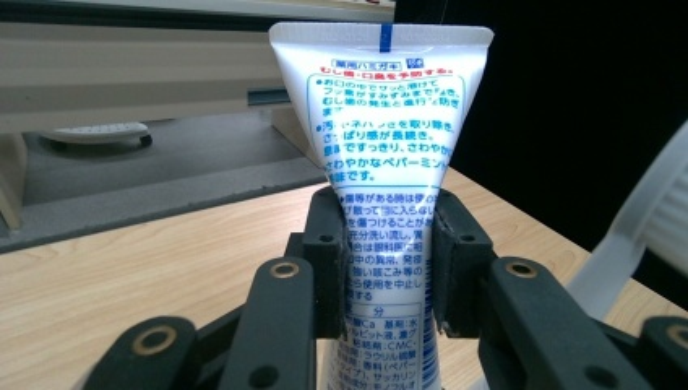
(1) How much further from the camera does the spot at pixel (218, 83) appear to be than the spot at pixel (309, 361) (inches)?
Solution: 46.1in more distance.
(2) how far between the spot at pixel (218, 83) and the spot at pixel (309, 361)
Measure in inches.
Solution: 51.7in or so.
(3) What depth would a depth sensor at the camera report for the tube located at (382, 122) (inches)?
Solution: That's 3.6in.
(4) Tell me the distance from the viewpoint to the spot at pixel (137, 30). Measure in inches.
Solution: Its depth is about 39.8in.
